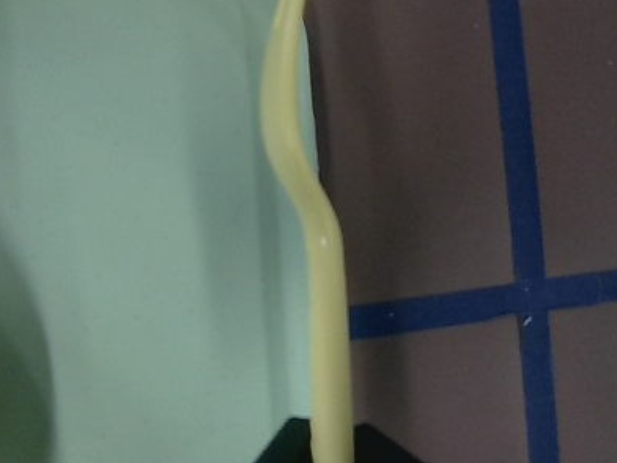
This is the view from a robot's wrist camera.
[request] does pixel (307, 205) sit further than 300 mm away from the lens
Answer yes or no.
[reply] No
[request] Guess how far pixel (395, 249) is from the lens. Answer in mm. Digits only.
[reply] 214
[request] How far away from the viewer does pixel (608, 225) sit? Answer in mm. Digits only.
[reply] 228
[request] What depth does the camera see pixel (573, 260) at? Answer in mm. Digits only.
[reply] 226
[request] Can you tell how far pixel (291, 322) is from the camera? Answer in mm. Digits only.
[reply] 205
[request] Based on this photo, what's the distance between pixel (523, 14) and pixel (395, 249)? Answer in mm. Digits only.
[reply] 80
